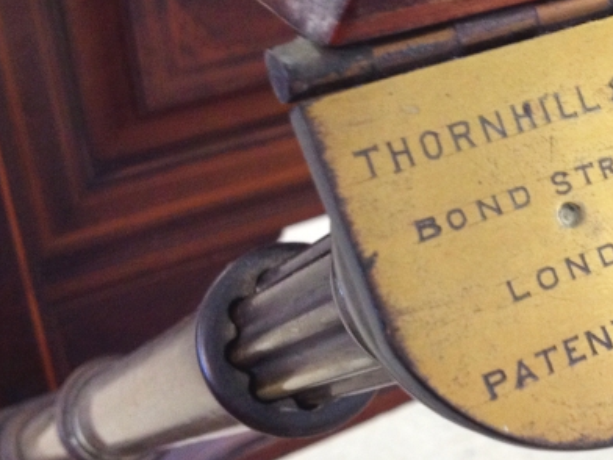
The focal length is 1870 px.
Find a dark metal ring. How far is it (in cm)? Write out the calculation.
Pixel: (240, 379)
Edge pixels: (218, 277), (296, 437)
Size in the image = √((296 - 218)² + (437 - 277)²) = 178 px
True size ≈ 3.4 cm
Distance from the camera = focal length × true size / size in the image = 1870 × 3.4 / 178 = 35.7 cm
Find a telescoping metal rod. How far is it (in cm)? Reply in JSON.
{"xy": [200, 377], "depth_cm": 35.6}
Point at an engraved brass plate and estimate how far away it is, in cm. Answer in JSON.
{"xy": [548, 229], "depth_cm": 28.4}
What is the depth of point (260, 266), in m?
0.357
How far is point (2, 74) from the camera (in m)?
0.413
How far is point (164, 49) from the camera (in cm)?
45.3
